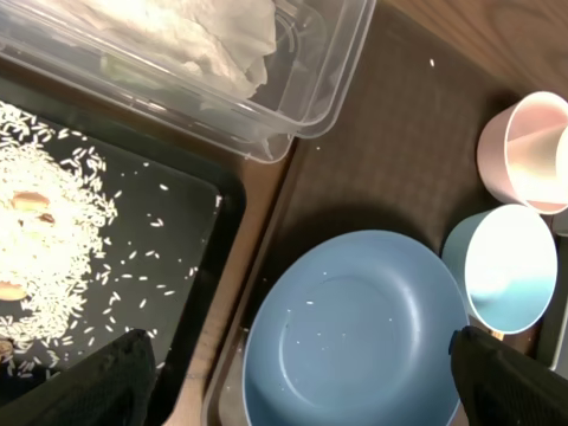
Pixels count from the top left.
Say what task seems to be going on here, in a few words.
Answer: Possibly scooping or sorting rice-like grains
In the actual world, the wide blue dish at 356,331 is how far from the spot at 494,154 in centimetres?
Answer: 21.9 cm.
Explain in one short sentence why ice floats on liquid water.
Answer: Ice floats because it is less dense than liquid water.
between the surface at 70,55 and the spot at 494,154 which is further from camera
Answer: The spot at 494,154.
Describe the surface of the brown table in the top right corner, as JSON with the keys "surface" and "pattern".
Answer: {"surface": "brown table", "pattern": "wood grain"}
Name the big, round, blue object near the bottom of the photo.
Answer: It is a shallow blue bowl or dish.
